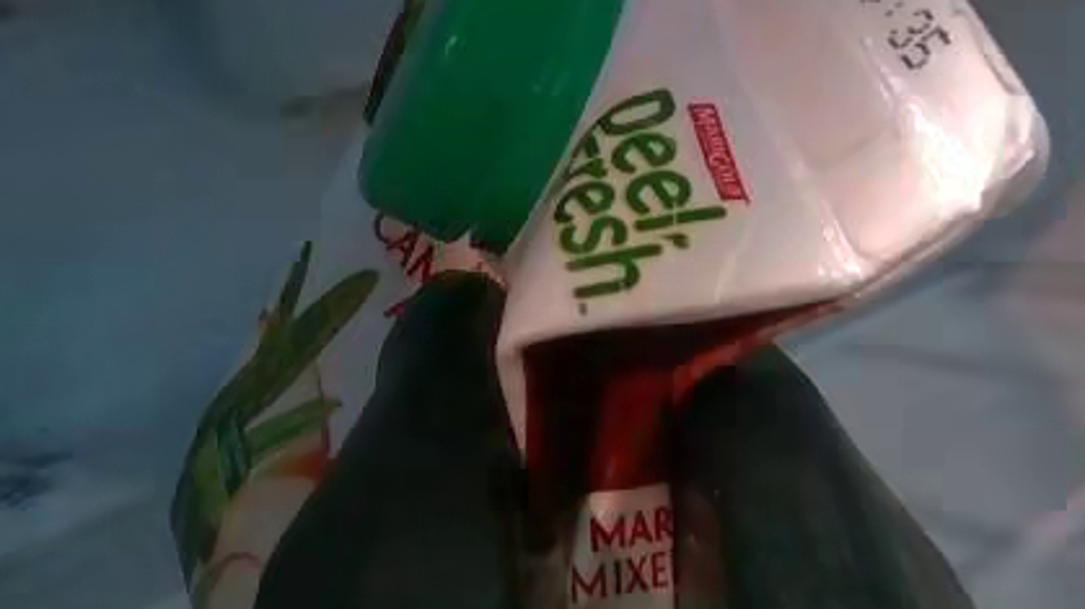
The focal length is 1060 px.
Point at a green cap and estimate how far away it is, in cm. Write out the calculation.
Pixel: (495, 76)
Edges: (410, 43), (578, 119)
Span in pixels = sqrt((578 - 410)**2 + (119 - 43)**2) = 184 px
Actual span ~ 1.4 cm
Distance from the camera = focal length * actual span / span in pixels = 1060 * 1.4 / 184 = 8.1 cm
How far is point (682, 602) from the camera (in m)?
0.066
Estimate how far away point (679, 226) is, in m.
0.067
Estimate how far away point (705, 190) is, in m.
0.068
